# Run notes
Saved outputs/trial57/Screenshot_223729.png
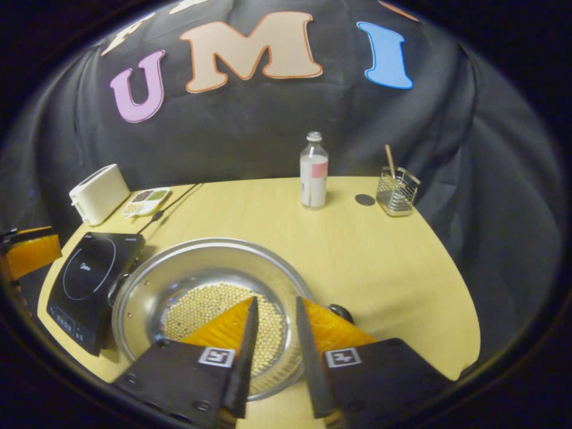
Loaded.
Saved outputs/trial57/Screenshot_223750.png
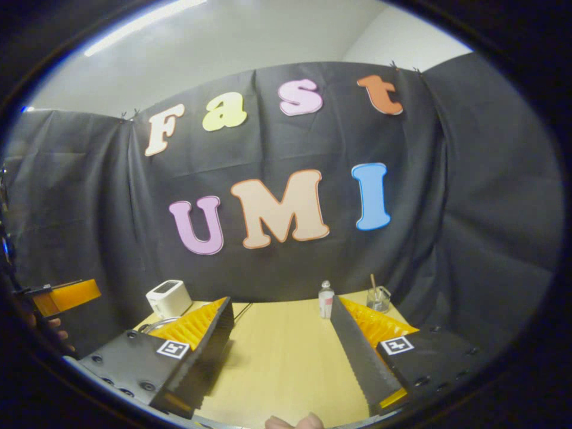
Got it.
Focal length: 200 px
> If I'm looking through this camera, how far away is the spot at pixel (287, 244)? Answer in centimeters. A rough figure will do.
roughly 80 cm
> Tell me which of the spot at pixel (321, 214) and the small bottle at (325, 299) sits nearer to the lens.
the small bottle at (325, 299)
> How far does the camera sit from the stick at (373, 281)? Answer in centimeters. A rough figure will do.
roughly 67 cm
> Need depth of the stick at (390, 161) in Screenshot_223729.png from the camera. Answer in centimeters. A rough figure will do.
roughly 42 cm
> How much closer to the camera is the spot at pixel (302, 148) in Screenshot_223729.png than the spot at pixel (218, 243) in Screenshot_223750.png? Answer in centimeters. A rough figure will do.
28 cm
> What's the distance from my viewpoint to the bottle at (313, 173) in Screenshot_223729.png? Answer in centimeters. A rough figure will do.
roughly 39 cm
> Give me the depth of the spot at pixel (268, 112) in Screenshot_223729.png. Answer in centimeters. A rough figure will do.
roughly 45 cm
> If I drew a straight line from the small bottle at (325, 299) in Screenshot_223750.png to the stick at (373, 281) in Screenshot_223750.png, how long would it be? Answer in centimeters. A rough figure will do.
roughly 21 cm
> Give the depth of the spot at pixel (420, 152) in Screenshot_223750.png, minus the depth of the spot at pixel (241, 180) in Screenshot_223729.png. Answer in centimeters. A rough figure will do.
12 cm
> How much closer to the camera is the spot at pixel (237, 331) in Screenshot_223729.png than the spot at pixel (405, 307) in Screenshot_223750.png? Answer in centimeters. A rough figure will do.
70 cm
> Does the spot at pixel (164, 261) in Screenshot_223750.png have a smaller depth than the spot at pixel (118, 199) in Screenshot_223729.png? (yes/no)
no
